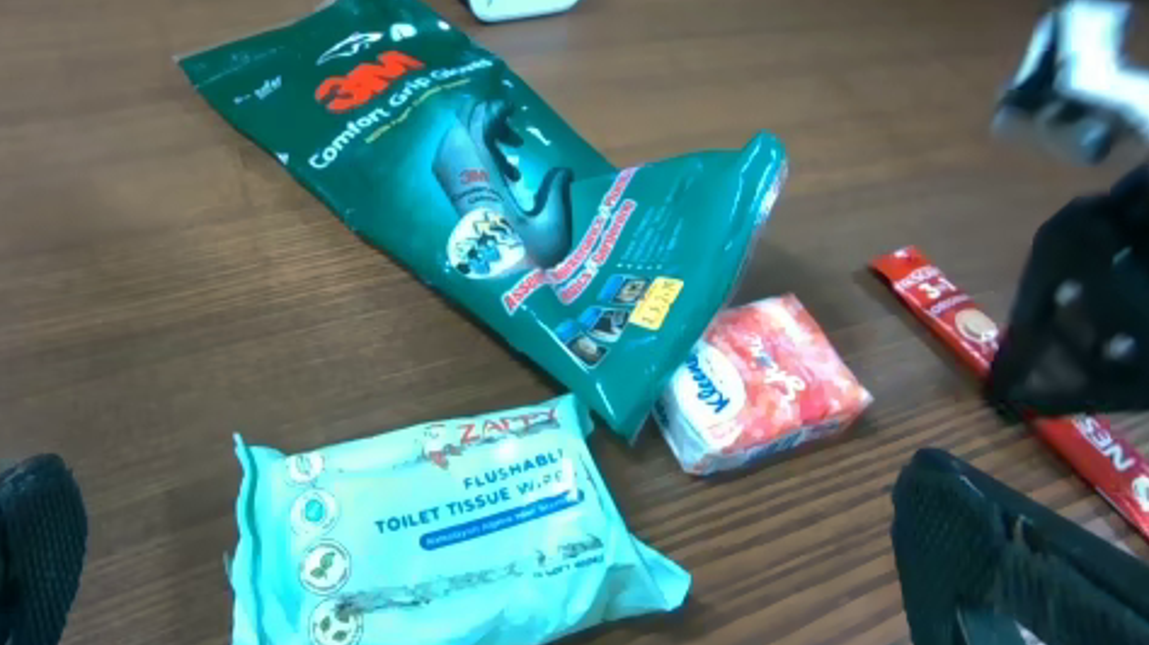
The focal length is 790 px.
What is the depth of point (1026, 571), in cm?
7.2
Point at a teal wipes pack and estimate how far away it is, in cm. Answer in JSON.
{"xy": [444, 517], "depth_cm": 22.6}
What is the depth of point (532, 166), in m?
0.370
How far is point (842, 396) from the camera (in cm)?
28.6
